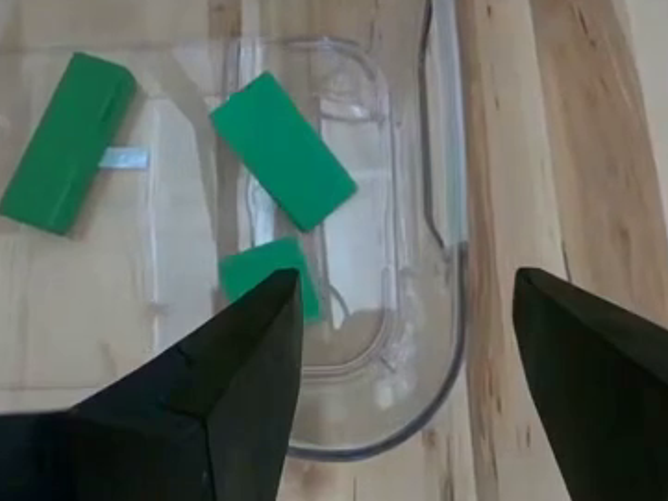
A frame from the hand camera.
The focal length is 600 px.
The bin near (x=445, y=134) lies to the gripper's right.
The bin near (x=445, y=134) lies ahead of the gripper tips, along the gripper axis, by 15.9 cm.
